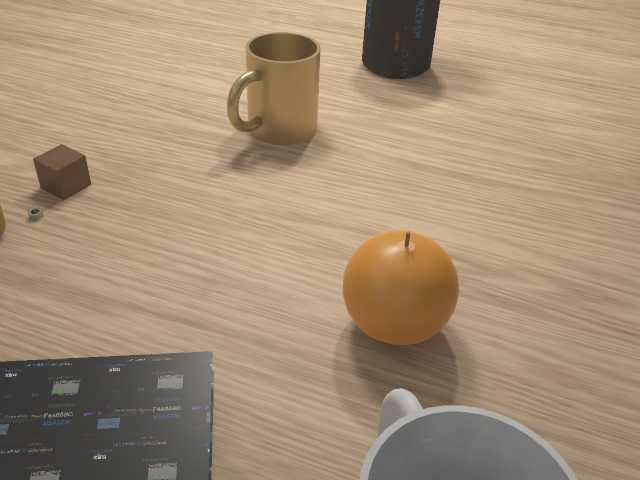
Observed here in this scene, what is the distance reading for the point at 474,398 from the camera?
41.2cm

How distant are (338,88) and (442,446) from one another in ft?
1.651

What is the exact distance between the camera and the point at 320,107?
27.13 inches

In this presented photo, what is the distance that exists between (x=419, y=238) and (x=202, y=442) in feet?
0.576

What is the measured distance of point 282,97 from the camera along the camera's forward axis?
0.599 meters

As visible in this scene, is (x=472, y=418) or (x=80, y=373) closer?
(x=472, y=418)

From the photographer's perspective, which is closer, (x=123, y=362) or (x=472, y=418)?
(x=472, y=418)

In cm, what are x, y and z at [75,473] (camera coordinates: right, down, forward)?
(-12.3, 11.7, 34.3)

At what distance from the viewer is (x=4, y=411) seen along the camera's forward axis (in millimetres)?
370

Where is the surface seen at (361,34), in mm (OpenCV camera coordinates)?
(51, -252, 838)

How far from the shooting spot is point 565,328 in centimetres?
46.1

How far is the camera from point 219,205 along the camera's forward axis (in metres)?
0.554

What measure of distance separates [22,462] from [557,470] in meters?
0.257

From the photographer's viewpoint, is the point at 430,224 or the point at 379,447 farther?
the point at 430,224

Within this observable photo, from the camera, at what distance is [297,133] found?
24.65 inches

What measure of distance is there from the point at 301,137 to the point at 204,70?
0.593ft

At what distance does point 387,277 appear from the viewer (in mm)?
403
